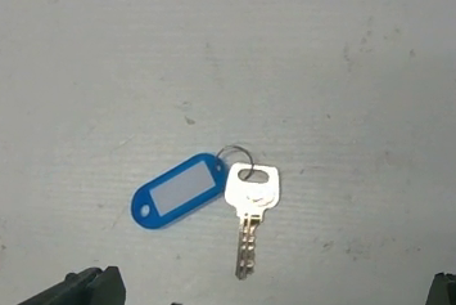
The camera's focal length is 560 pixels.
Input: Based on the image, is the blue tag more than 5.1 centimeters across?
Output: No
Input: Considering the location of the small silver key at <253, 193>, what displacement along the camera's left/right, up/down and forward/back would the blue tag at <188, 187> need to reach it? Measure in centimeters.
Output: 3.0 right, 0.3 down, 0.2 back
